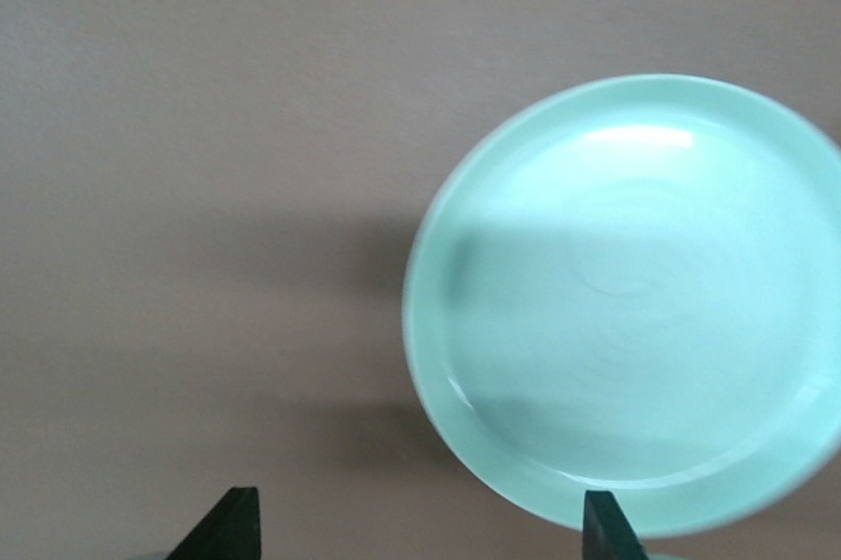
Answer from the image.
### How far is the green plate at pixel (650, 302) laterally from where the fingertips are? Roughly is fine. Tell me briefly.
Around 90 mm right.

### In the wrist camera's image, what's the vertical gap between the green plate at pixel (650, 302) and the gripper's pointing direction? Roughly is fine. Answer in a sentence.
The green plate at pixel (650, 302) is 53 mm up.

### How far must you still advance to be level with the green plate at pixel (650, 302)? Roughly is fine. Tell me briefly.
Around 68 mm forward.

